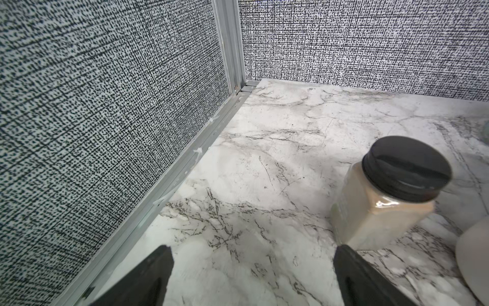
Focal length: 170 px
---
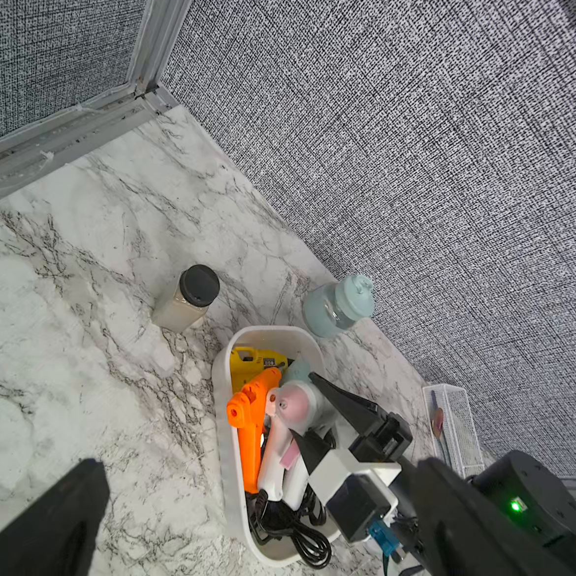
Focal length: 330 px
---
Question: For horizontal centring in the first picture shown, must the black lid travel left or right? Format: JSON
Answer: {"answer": "left"}

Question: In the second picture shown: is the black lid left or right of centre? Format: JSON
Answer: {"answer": "left"}

